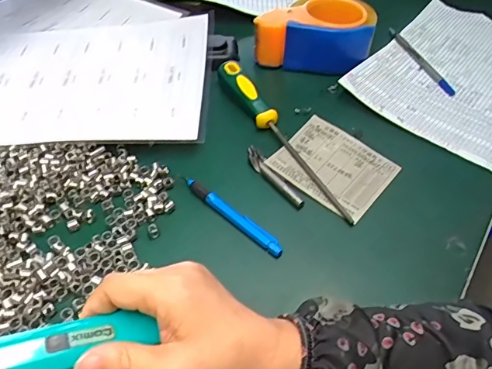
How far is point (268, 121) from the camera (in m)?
0.456
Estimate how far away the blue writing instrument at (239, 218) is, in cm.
41.2
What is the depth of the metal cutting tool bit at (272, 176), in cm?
44.3
